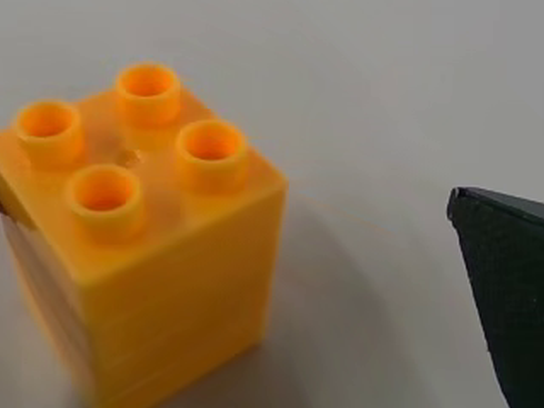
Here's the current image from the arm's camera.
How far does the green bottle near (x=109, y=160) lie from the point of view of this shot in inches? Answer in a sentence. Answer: I can't answer that: there isn't a green bottle in the photo.
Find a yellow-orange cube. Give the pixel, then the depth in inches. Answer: (x=141, y=232), 3.4 in
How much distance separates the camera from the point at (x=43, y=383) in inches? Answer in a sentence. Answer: Relative to the camera, the point at (x=43, y=383) sits at a depth of 4.5 in.
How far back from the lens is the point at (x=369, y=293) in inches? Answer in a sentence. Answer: The estimated depth of the point at (x=369, y=293) from the camera is 5.2 in.
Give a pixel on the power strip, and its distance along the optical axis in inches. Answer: I can't spot any power strip.
